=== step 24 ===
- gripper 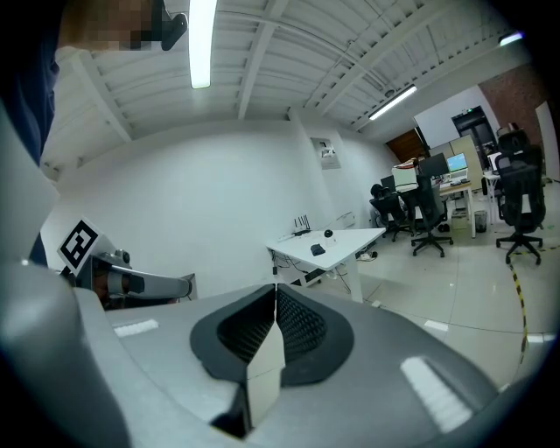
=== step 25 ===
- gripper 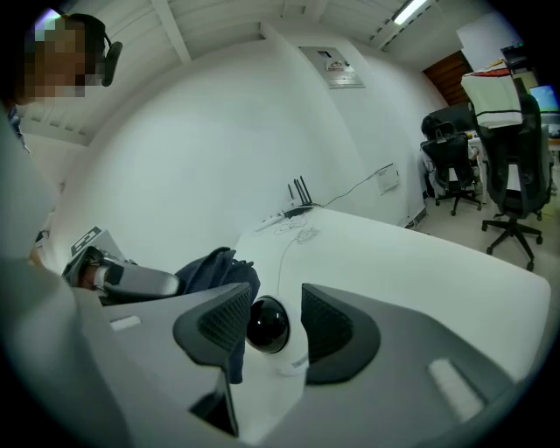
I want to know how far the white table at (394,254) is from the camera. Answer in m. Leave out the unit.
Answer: 0.22
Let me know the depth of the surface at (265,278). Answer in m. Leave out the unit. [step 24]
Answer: 1.60
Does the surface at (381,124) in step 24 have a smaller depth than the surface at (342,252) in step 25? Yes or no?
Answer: no
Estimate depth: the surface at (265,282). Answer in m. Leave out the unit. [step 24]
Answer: 1.59
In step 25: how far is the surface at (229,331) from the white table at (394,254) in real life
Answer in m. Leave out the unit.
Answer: 0.32
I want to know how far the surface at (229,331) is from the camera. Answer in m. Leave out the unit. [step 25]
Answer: 0.07
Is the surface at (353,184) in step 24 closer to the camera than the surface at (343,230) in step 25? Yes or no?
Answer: no
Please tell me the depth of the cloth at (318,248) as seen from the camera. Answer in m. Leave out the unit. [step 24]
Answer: 0.80
